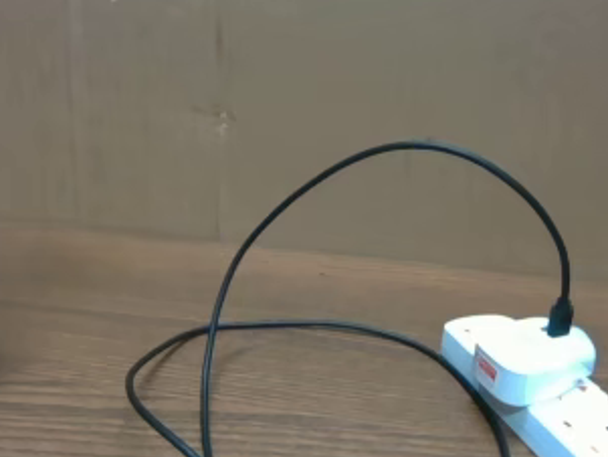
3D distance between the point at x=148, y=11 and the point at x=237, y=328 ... 29.9 cm
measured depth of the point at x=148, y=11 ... 59.6 cm
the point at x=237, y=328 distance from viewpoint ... 50.0 cm
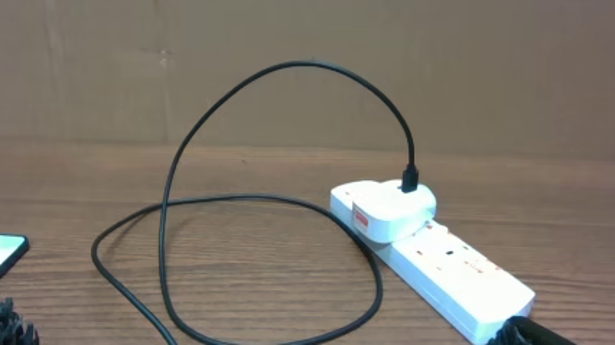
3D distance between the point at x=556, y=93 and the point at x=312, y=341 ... 46.7 cm
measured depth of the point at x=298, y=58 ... 58.7 cm
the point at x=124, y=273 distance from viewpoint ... 38.5 cm
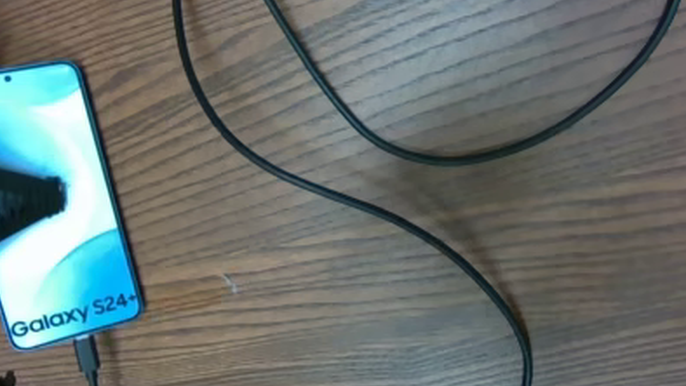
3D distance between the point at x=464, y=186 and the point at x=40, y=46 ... 25.8 cm
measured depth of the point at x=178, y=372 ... 34.8 cm
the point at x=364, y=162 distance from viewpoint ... 30.5 cm
